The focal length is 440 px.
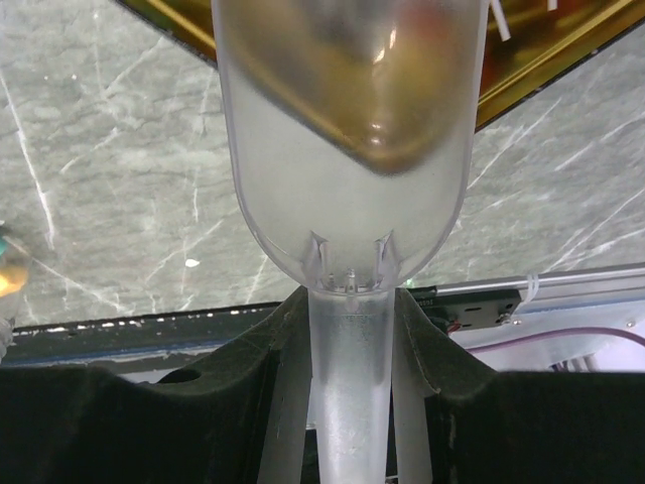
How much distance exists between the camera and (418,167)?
10.6 cm

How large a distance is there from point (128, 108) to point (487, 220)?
0.220 m

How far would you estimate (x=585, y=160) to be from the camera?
243 millimetres

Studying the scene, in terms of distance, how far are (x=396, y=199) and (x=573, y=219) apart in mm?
246

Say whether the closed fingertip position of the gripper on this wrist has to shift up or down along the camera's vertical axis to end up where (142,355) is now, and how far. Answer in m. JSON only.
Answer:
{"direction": "down", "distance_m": 0.090}

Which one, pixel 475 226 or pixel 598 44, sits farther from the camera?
pixel 475 226

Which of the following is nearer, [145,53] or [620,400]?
[620,400]

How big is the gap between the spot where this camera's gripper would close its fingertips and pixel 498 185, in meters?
0.154

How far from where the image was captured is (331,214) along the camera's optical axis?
0.362ft

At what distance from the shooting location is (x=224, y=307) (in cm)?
37.2

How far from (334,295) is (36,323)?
0.347m

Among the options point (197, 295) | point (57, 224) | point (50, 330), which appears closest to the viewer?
point (57, 224)

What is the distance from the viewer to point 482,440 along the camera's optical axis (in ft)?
0.118

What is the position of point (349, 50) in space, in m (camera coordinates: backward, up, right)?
(-0.095, 0.042, 0.006)

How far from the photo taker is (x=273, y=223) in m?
0.118

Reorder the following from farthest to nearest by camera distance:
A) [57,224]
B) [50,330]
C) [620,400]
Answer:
[50,330], [57,224], [620,400]

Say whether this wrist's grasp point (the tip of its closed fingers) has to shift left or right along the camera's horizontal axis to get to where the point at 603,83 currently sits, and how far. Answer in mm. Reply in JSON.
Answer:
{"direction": "right", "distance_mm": 125}

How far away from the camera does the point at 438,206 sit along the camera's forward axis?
0.374 feet

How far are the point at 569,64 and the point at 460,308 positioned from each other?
0.296 meters

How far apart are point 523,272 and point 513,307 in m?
0.055

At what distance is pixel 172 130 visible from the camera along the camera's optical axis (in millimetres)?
211

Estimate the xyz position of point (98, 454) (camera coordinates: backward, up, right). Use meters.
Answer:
(-0.036, -0.017, -0.017)

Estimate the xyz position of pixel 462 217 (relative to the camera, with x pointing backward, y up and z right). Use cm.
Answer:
(-28.4, 1.7, 9.4)

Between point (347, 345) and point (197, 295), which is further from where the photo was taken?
point (197, 295)

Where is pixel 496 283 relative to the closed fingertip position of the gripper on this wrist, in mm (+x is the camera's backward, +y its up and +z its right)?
(-224, -19, 144)

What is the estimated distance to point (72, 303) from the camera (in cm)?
34.9
